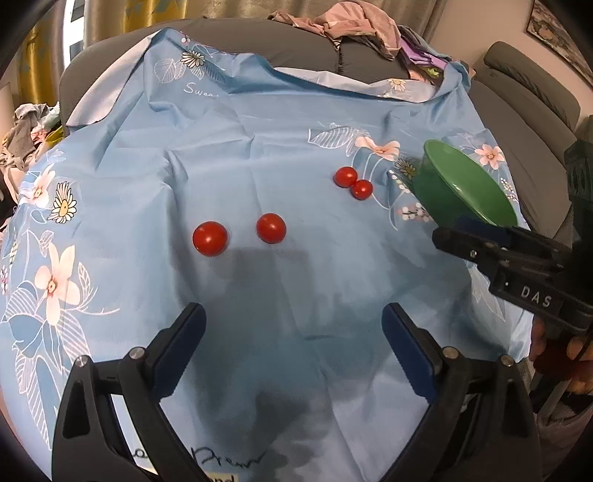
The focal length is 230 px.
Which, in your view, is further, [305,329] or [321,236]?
[321,236]

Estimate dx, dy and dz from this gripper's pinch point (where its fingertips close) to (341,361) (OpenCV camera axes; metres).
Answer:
(0.031, 0.048, 0.011)

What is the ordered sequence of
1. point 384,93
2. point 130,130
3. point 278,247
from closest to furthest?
point 278,247, point 130,130, point 384,93

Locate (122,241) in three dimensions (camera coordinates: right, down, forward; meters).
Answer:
(-0.172, -0.001, 0.176)

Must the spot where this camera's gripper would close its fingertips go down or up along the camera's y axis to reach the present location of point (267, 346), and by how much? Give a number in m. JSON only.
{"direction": "down", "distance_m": 0.045}

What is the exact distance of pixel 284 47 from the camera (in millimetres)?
413

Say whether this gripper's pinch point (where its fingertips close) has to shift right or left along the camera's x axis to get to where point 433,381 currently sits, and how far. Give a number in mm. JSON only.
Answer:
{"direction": "right", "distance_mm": 46}

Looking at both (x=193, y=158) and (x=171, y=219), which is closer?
(x=171, y=219)

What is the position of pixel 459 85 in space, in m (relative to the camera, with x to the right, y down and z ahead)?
(0.585, -0.567, 0.513)

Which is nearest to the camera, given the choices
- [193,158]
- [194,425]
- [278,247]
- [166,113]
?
[194,425]

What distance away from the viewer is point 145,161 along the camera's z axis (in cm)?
21.0

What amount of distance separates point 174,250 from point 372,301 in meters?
0.179

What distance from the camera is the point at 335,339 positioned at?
0.170m

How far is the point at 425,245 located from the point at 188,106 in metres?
0.454

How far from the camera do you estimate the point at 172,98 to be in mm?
341

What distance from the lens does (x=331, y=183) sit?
28.9 cm

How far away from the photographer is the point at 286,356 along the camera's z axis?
158 mm

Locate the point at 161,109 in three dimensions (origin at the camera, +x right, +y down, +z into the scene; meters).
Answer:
(-0.254, -0.247, 0.314)

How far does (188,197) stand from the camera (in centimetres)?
22.9

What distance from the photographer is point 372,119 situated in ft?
1.513

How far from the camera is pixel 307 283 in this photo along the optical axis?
201 millimetres

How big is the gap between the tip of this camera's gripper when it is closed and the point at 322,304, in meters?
0.068

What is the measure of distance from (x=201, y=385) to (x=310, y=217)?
7.65 inches

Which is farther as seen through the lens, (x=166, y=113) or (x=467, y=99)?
(x=467, y=99)

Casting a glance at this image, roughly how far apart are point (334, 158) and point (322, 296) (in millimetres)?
211

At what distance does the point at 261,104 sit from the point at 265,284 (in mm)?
382

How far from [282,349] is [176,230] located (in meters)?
0.136
